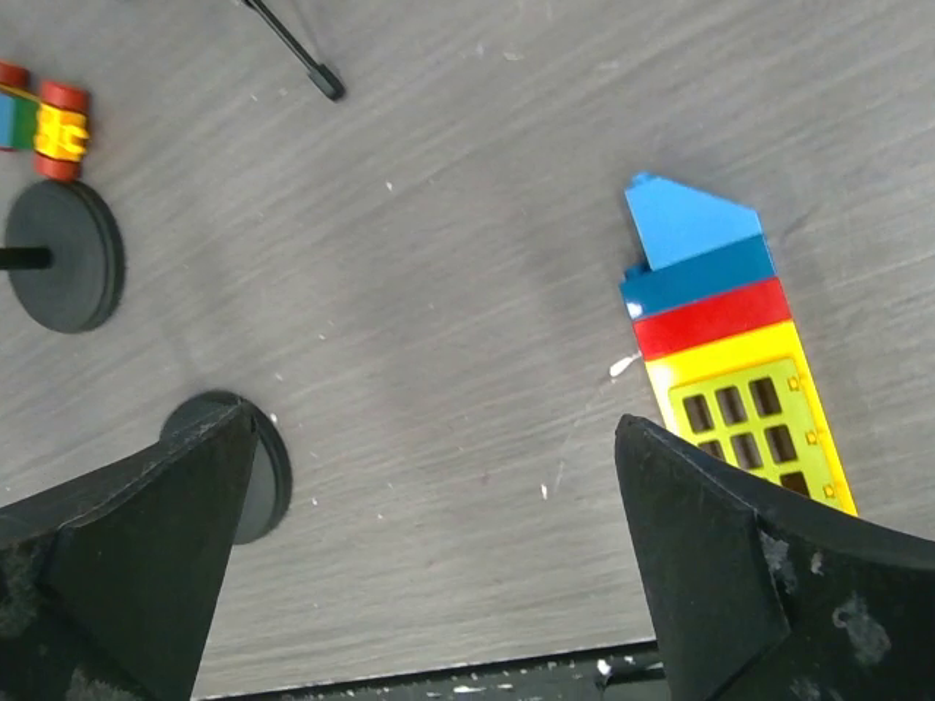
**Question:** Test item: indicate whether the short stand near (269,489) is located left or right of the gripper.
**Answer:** left

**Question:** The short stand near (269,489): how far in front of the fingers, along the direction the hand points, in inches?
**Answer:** 4.4

